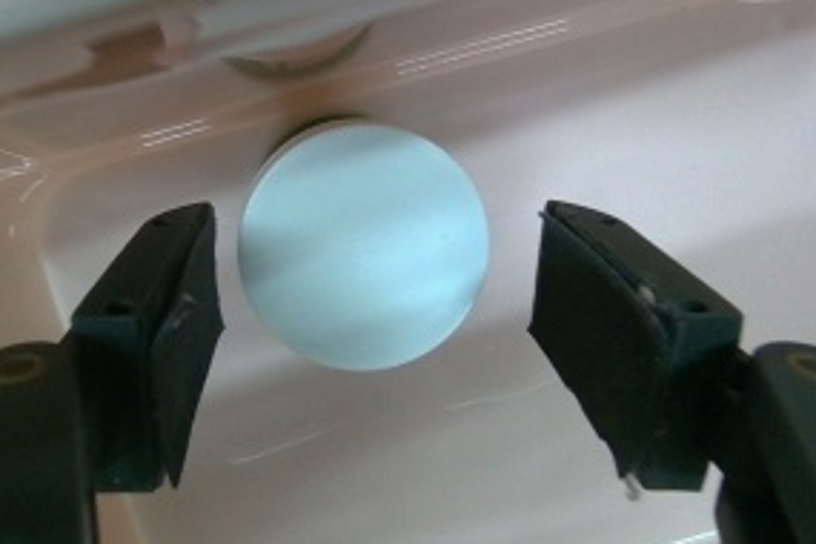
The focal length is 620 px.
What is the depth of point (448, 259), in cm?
10.0
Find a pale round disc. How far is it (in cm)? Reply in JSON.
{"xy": [365, 244], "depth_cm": 10.0}
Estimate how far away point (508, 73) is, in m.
0.148
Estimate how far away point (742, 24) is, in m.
0.149
